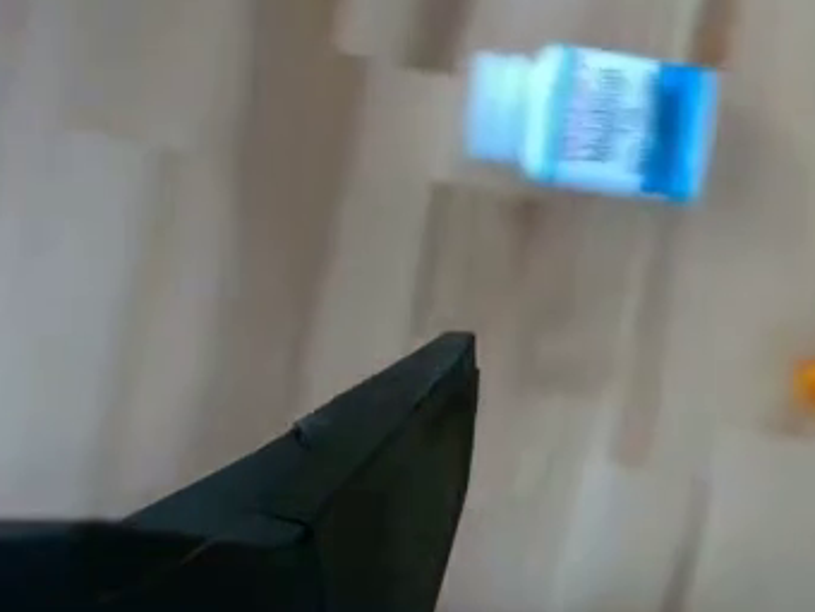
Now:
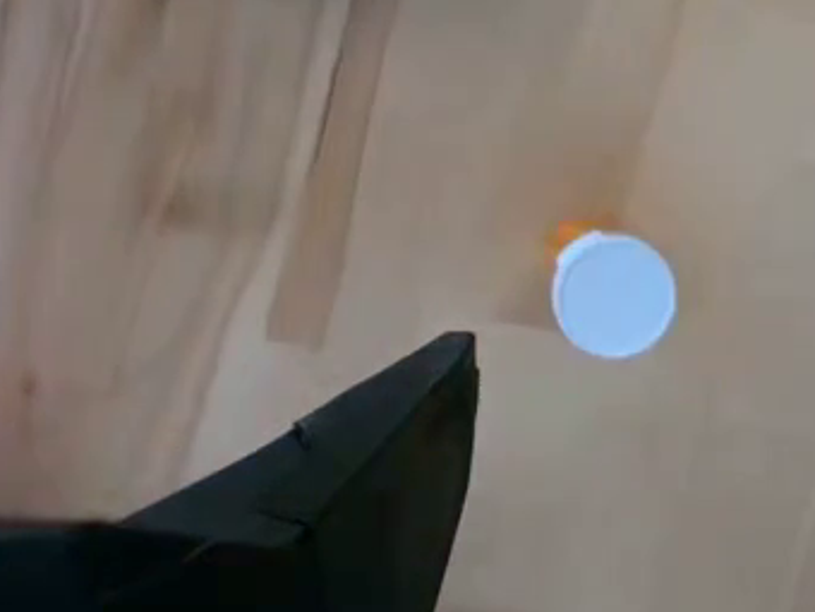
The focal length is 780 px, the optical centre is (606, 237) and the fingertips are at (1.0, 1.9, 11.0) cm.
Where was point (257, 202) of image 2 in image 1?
[597, 368]
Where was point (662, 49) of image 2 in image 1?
out of view
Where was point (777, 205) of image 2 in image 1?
out of view
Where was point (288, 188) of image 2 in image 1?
[617, 356]
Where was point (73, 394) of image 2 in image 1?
[481, 518]
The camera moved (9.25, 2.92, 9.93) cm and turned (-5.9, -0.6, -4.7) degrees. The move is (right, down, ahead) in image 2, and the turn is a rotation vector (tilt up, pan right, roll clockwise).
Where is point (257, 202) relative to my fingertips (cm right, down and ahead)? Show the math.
In image 1: (597, 368)
Lens distortion: small
Without the rotation = (597, 368) rotated by (5.9, 0.6, 4.7) degrees = (598, 286)
Shift in x = 598 − 257 = 341 px
Pixels from centre = 598 − 606 = -8 px
Depth = (focal length × move right − pixels from centre × move ahead) ÷ shift = (780 × 9.25 − (-8) × 9.93) ÷ 341 = (7215 − (-79.44)) ÷ 341 = 7294.44 ÷ 341 = 21.4 cm
Right of the camera = (x − centre x) × depth ÷ focal length = (257 − 606) × 21.4 ÷ 780 = -9.6 cm
Down from the camera = (y − centre y) × depth ÷ focal length = (202 − 237) × 21.4 ÷ 780 = -1.0 cm
Offset = (right, down, depth) − fingertips = (-9.6, -1.0, 21.4) − (1.0, 1.9, 11.0) = (-10.6, -2.9, 10.4) cm
Would the fingertips close on that exact spot? no
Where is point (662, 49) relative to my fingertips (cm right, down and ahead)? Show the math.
In image 1: out of view, so can't triangulate
Estimated depth ≈ 22.0 cm
Right of the camera = (x − centre x) × depth ÷ focal length = (662 − 606) × 22.0 ÷ 780 = 1.6 cm
Down from the camera = (y − centre y) × depth ÷ focal length = (49 − 237) × 22.0 ÷ 780 = -5.3 cm
Offset = (right, down, depth) − fingertips = (1.6, -5.3, 22.0) − (1.0, 1.9, 11.0) = (0.6, -7.2, 11.0) cm
Would the fingertips close on that exact spot? no
